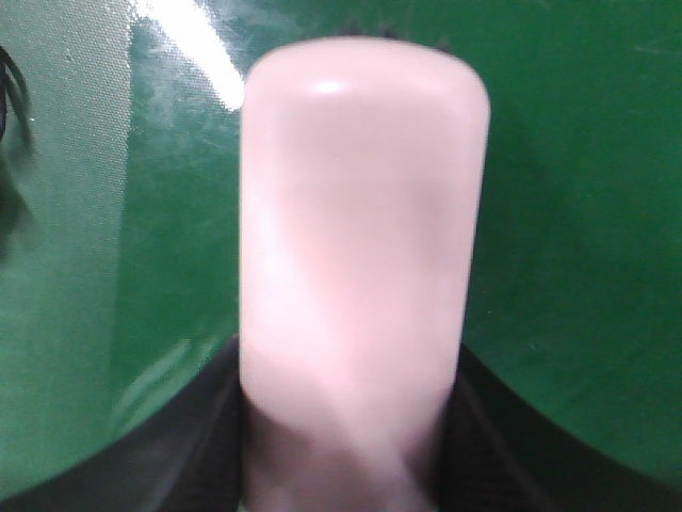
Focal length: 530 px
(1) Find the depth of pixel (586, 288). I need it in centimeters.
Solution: 22.6 cm.
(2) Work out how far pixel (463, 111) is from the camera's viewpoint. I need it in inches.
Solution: 3.2 in.
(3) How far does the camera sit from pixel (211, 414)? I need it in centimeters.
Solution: 8.2 cm.
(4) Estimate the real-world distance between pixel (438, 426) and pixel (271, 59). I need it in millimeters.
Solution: 72 mm.
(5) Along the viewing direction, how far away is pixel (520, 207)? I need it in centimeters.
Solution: 21.8 cm.
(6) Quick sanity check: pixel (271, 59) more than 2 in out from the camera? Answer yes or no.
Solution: Yes.
